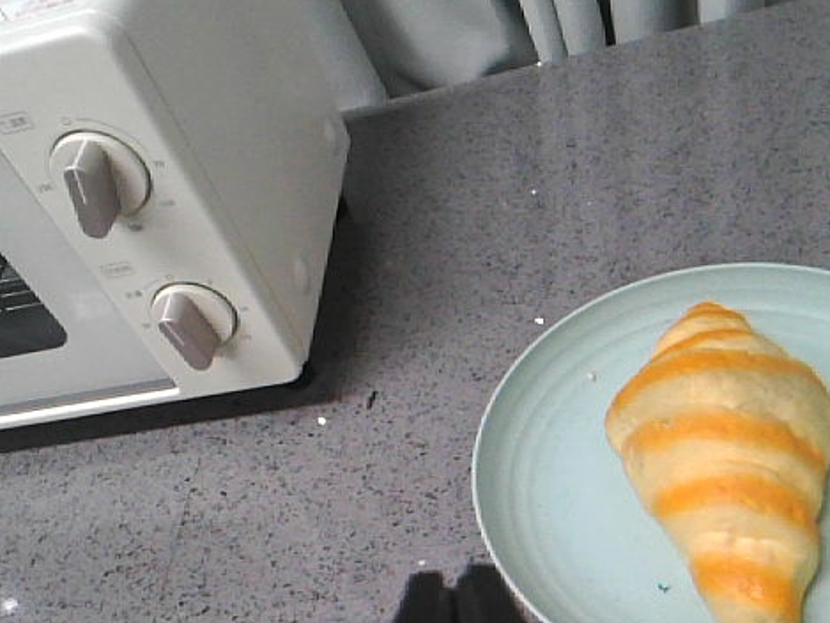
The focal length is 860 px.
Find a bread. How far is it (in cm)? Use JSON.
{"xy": [722, 427], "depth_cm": 31.0}
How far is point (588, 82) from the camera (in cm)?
58.3
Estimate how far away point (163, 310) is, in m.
0.373
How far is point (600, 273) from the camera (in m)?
0.454
